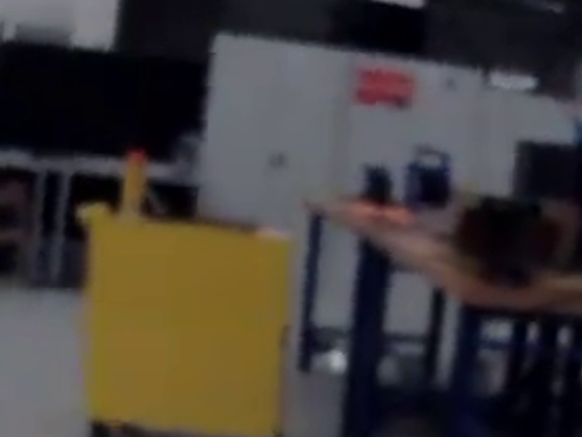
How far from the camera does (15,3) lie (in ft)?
22.284

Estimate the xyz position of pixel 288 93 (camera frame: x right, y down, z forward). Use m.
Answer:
(-0.011, -0.641, 5.886)

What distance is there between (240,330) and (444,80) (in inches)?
95.50

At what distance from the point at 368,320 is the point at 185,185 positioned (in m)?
1.695

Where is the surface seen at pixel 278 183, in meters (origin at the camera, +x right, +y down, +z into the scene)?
(-0.064, -0.176, 5.886)

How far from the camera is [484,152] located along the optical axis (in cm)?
581.8

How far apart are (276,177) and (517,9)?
5.849ft

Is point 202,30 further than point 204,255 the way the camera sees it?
Yes

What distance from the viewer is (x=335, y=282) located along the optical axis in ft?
20.454

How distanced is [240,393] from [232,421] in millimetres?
102

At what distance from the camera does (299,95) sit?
588.3 cm

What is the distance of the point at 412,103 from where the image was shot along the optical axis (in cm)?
584.8

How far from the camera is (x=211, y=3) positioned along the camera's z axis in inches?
257.22

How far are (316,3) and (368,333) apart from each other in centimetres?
256.7

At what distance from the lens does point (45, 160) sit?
20.602 ft

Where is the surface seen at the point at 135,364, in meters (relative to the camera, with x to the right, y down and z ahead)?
(-0.530, 0.494, 3.911)

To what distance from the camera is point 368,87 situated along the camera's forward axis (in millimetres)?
5857

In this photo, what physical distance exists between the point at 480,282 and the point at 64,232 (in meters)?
3.855

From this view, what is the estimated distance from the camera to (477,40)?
6.453 m
